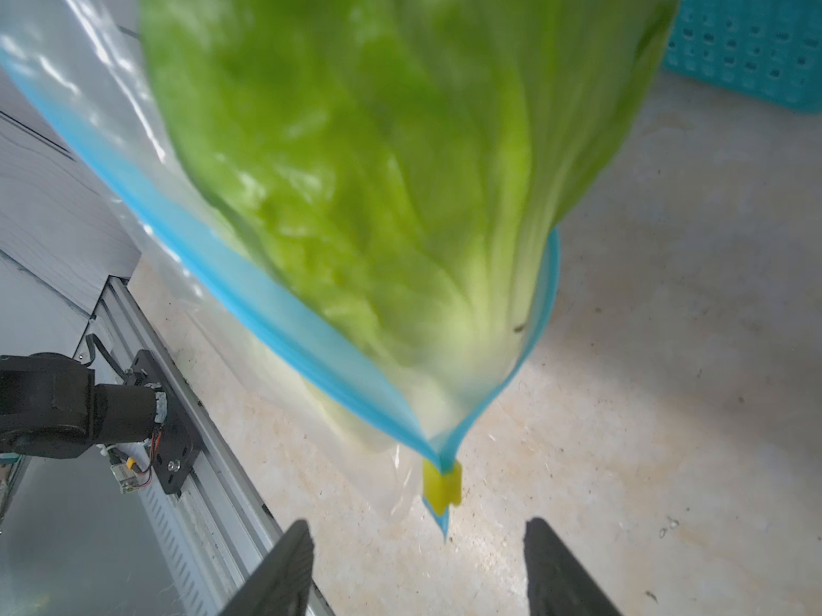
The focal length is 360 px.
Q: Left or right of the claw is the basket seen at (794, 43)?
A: right
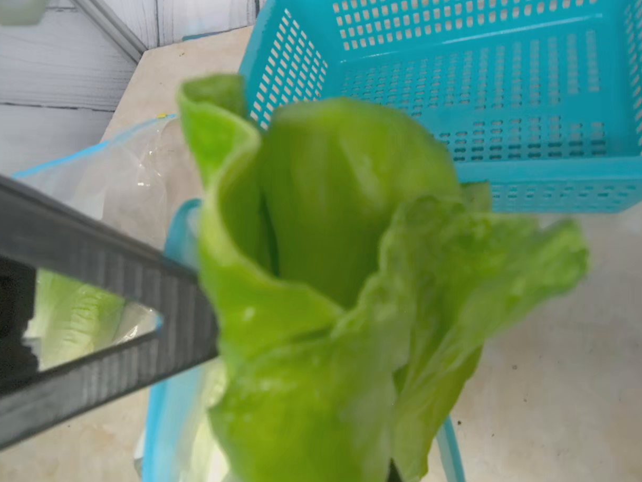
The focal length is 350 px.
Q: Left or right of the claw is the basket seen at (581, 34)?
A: right
